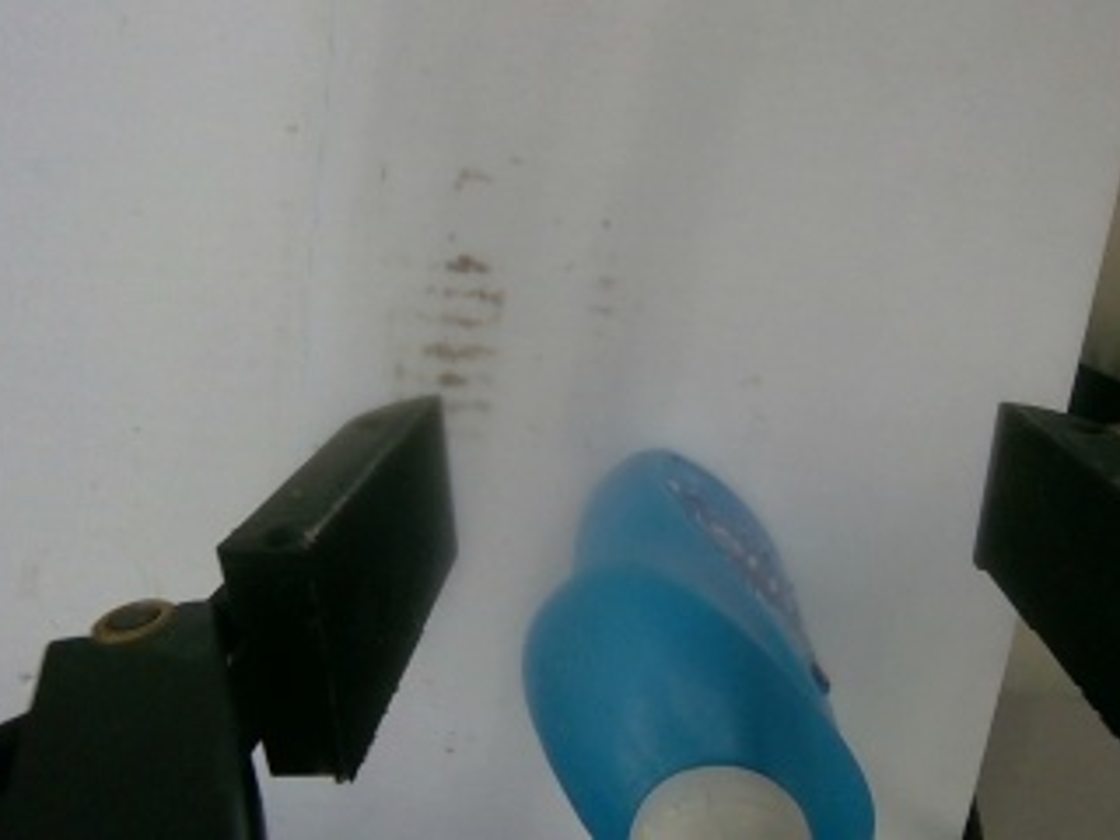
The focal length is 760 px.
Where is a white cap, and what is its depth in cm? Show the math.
Pixel: (715, 803)
Edges: (645, 803), (796, 803)
Size in the image = 796 - 645 = 151 px
True size: about 2.5 cm
Depth = focal length * true size / size in the image = 760 * 2.5 / 151 = 12.6 cm
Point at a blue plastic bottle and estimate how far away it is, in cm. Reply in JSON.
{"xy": [694, 743], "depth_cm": 13.6}
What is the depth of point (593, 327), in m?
0.296
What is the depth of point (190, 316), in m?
0.303
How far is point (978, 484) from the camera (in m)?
0.297
